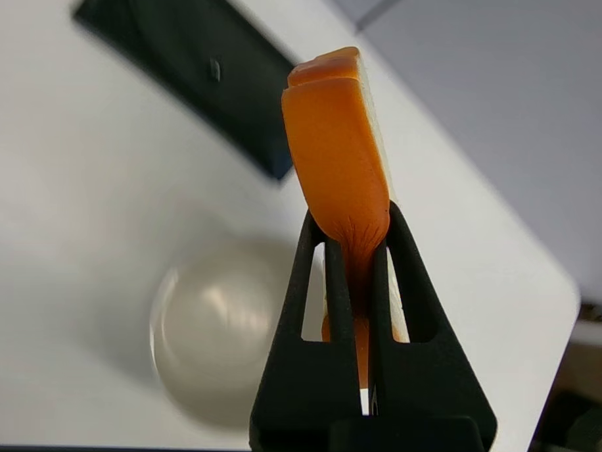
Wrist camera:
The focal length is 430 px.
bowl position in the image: (216, 333)
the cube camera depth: No cube visible
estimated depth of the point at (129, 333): 27 cm
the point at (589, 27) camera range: 26 cm
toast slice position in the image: (338, 152)
